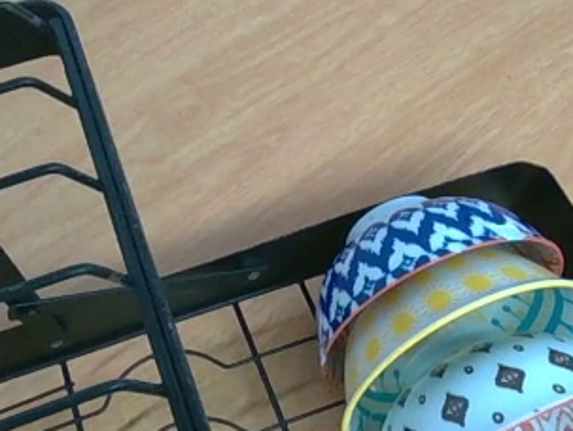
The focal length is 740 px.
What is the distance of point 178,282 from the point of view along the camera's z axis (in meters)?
0.334

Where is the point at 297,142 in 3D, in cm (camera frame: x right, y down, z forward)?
(0.7, -4.4, 45.4)

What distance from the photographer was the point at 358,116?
46.4 cm

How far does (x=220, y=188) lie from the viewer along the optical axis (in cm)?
43.8

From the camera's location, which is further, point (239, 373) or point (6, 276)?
point (239, 373)

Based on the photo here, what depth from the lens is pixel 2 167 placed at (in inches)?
17.45

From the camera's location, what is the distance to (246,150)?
17.76 inches

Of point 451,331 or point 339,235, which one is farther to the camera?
point 339,235

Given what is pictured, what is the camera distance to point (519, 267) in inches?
11.31

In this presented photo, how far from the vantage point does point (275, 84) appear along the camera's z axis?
476 millimetres

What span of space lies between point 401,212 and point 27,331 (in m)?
0.170

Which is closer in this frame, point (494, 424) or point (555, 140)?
point (494, 424)

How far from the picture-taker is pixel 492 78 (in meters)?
0.479

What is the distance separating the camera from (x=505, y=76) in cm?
48.0

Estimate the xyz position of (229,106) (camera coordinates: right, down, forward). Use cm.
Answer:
(-3.5, -6.8, 46.6)

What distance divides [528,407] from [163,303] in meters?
0.166

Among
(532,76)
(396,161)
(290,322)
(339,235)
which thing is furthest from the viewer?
(532,76)

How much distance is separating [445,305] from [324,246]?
9.4 cm

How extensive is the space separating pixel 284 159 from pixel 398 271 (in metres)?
0.177

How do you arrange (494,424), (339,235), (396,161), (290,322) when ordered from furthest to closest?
1. (396,161)
2. (290,322)
3. (339,235)
4. (494,424)

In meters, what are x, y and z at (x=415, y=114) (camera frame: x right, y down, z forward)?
(0.081, -0.063, 0.465)

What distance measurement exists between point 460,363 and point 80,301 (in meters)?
0.161

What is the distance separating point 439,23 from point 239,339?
0.260 meters
